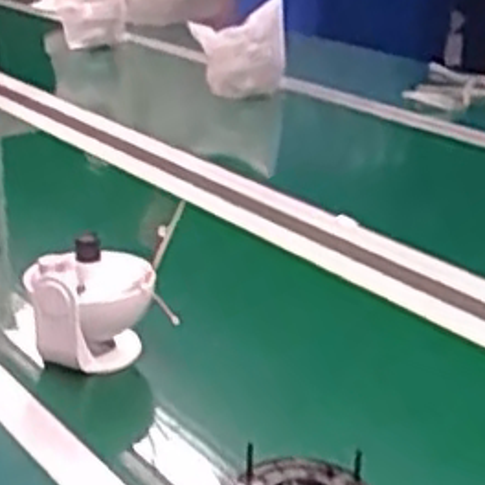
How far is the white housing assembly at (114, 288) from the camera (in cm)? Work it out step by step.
Endpoints: (182, 201), (44, 362)
True span ≈ 19.2 cm
Span in pixels = √((182 − 44)² + (362 − 201)²) = 212 px
Focal length ≈ 1030 px
Distance from the camera = focal length × true span / span in pixels = 1030 × 19.2 / 212 = 93.3 cm
